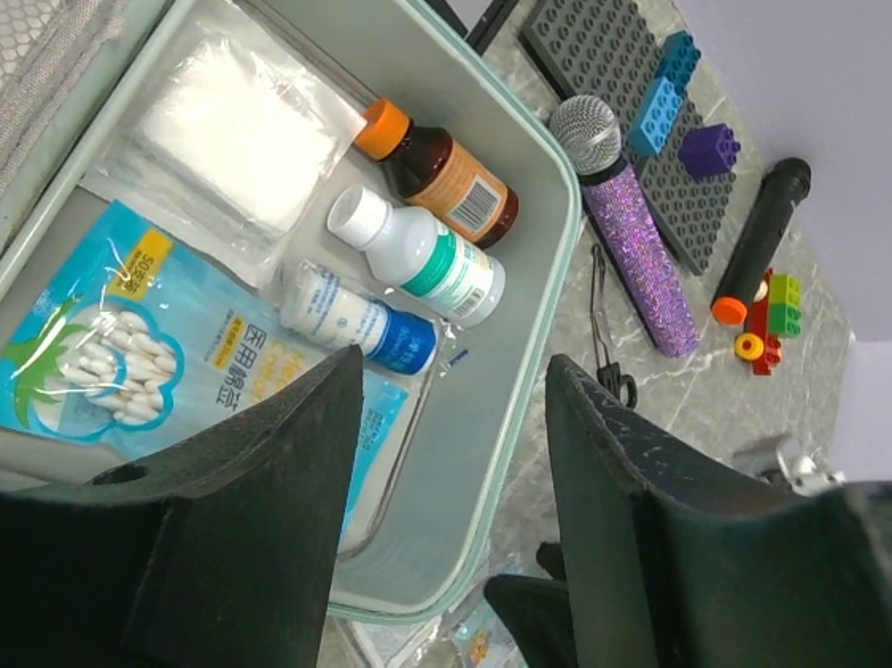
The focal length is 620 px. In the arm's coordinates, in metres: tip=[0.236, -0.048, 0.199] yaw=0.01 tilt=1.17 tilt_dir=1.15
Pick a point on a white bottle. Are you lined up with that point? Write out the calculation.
White bottle: pixel (422, 258)
Spot straight below the gripper: (195, 355)
Offset right in the image ~ 0.101 m
Offset up in the image ~ 0.052 m
Image right, in the arm's axes = (cos(yaw), sin(yaw)) = (cos(0.01), sin(0.01)) = (1.000, 0.010)
Image up, in the arm's axes = (-sin(yaw), cos(yaw)) = (-0.010, 1.000)
Move = offset right * image right + offset up * image up = 0.101 * (1.000, 0.010) + 0.052 * (-0.010, 1.000) = (0.100, 0.053) m
Goal = tip + move = (0.236, -0.048) + (0.100, 0.053) = (0.336, 0.005) m
Length of the move = sqrt(0.100**2 + 0.053**2) = 0.113 m
Lined up (within 0.02 m)? 0.113 >= 0.02, so no
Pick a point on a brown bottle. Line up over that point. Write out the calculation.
Brown bottle: pixel (436, 175)
Spot straight below the gripper: (195, 355)
Offset right in the image ~ 0.109 m
Offset up in the image ~ 0.097 m
Image right, in the arm's axes = (cos(yaw), sin(yaw)) = (cos(0.01), sin(0.01)) = (1.000, 0.010)
Image up, in the arm's axes = (-sin(yaw), cos(yaw)) = (-0.010, 1.000)
Move = offset right * image right + offset up * image up = 0.109 * (1.000, 0.010) + 0.097 * (-0.010, 1.000) = (0.108, 0.098) m
Goal = tip + move = (0.236, -0.048) + (0.108, 0.098) = (0.344, 0.050) m
Length of the move = sqrt(0.108**2 + 0.098**2) = 0.146 m
Lined up already (within 0.02 m)? 0.146 >= 0.02, so no
